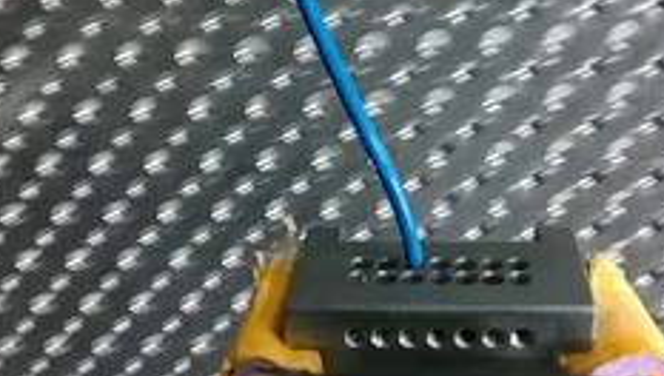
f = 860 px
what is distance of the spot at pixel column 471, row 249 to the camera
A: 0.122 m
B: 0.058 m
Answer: A: 0.122 m
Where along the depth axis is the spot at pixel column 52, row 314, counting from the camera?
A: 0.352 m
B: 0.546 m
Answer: A: 0.352 m
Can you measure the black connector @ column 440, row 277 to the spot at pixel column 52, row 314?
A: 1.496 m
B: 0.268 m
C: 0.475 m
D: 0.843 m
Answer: B: 0.268 m
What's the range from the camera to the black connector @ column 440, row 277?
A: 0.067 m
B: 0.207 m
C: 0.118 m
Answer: C: 0.118 m
